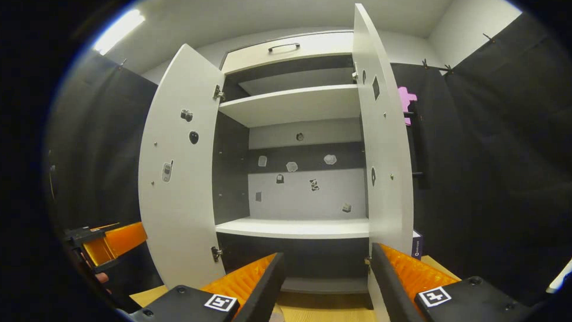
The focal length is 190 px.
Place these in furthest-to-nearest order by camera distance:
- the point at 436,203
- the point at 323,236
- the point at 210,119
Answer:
the point at 436,203 > the point at 210,119 > the point at 323,236

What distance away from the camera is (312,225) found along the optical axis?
23.80 inches

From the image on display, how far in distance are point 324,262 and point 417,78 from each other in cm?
134.9

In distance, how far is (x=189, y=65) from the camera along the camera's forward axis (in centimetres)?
44.3

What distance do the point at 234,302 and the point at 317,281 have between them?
63.7cm

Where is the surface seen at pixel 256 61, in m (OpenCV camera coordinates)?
(-0.130, -0.418, 0.610)

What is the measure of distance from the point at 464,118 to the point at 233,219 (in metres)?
1.395

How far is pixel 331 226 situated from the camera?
562 mm

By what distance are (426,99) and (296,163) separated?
0.913 meters

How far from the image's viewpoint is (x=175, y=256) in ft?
1.228

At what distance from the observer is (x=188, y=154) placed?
0.490 meters

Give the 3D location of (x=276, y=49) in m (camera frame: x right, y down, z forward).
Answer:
(-0.061, -0.478, 0.602)

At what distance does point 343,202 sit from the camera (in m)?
0.739

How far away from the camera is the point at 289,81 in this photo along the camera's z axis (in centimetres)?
73.5

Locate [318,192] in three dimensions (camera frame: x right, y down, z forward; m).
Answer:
(0.137, 0.154, 0.780)

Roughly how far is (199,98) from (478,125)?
4.400 feet

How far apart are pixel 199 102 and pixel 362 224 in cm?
69.5

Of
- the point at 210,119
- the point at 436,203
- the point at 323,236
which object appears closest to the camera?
the point at 323,236

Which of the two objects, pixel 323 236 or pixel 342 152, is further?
pixel 342 152

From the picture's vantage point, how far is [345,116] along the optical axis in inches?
30.36

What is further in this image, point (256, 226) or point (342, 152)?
point (342, 152)

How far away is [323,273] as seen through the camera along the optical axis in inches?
23.41

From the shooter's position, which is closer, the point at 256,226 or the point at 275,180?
the point at 256,226
